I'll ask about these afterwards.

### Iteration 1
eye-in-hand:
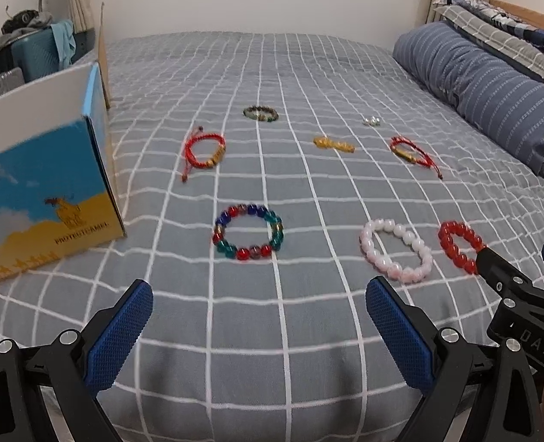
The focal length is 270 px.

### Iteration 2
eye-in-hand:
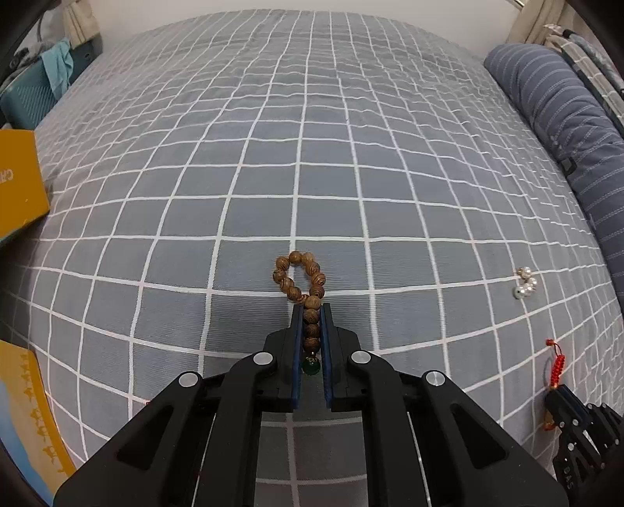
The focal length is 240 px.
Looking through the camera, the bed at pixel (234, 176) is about 18 cm away.
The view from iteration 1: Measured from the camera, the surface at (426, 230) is 25 cm away.
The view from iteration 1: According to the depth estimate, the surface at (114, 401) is 12 cm from the camera.
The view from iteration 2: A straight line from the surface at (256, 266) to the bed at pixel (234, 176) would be 8 cm long.
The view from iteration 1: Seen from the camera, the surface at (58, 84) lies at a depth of 24 cm.
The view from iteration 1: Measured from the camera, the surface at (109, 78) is 64 cm away.
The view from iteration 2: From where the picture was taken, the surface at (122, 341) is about 11 cm away.
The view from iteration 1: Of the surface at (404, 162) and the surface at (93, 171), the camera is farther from the surface at (404, 162).
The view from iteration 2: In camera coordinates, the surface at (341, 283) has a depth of 14 cm.
